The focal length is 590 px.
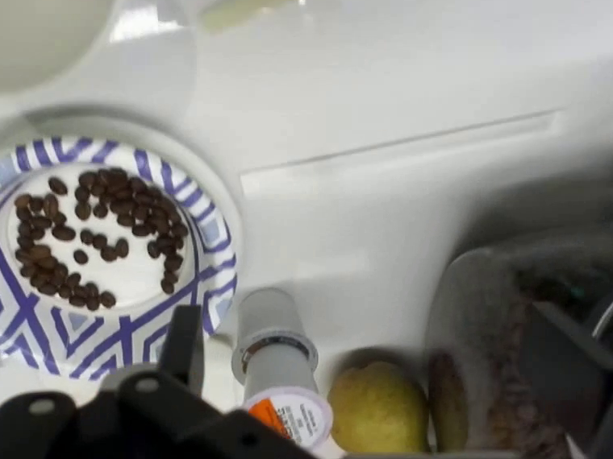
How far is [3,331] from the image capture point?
31.0cm

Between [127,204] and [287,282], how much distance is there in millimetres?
109

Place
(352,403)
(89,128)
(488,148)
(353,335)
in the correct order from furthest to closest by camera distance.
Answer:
1. (353,335)
2. (352,403)
3. (488,148)
4. (89,128)

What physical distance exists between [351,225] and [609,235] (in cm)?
13.0

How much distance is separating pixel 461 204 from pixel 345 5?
0.440ft

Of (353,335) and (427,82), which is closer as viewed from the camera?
(427,82)

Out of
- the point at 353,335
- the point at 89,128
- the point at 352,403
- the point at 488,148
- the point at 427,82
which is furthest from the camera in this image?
the point at 353,335

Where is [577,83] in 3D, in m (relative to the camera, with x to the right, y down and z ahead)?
(0.139, -0.075, 0.324)

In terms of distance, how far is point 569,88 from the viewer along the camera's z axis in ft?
1.065

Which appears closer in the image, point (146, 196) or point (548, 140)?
point (146, 196)

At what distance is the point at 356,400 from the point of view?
0.368 m

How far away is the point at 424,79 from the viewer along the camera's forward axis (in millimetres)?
309

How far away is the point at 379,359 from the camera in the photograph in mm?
406

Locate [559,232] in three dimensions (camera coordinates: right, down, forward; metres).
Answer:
(0.131, 0.002, 0.323)

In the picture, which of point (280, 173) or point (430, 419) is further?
point (430, 419)

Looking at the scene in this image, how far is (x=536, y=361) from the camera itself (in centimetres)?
15.6

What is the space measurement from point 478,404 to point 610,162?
0.157 m

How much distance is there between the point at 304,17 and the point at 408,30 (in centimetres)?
5.1

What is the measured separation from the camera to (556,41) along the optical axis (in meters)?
0.310

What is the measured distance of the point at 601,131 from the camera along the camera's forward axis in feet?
1.119

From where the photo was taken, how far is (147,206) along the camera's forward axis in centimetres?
31.5

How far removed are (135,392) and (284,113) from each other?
0.714 ft

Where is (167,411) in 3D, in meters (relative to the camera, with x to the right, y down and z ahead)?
(-0.025, 0.033, 0.104)
